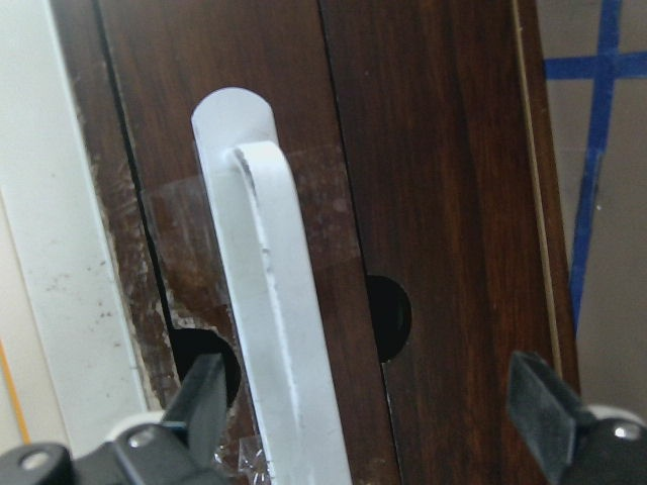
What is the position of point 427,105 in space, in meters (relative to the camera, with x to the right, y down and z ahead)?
(0.042, -0.059, 0.206)

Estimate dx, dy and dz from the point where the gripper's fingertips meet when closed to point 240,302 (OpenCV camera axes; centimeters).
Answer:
(-4.5, -1.6, 1.4)

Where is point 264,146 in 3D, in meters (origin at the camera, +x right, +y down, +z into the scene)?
(-0.022, -0.031, 0.153)

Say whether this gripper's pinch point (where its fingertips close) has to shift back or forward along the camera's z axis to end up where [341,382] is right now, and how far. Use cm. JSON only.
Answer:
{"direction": "forward", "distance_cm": 3.9}

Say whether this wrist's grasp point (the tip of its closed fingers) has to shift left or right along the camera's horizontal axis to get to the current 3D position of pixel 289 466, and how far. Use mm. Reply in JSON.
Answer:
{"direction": "left", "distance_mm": 27}

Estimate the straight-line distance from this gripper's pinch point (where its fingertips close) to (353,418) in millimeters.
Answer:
56

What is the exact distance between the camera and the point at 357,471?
203mm

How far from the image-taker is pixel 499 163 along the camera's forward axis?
22.2 cm

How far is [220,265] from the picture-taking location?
175 millimetres

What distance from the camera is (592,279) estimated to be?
231mm

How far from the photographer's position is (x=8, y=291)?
6.12 inches

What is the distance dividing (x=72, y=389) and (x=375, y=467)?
0.13 metres

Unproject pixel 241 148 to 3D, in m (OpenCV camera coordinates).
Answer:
(-0.029, -0.030, 0.151)

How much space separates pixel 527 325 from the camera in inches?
9.18

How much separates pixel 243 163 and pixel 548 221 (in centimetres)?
16.1

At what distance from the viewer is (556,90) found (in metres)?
0.23

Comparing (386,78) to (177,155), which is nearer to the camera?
(177,155)

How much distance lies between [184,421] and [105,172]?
9.3cm

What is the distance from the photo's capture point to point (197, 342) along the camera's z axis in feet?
0.57

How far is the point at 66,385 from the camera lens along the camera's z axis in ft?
0.54

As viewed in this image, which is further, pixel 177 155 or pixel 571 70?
pixel 571 70

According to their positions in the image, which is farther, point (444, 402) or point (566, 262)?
point (566, 262)

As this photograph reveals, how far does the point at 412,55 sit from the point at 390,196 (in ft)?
0.20

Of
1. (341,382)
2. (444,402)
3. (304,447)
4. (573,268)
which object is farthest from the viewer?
(573,268)

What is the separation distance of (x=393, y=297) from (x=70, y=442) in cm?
13.3

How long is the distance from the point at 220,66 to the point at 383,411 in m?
0.16

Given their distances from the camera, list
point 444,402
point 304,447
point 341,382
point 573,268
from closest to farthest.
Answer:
point 304,447 < point 341,382 < point 444,402 < point 573,268
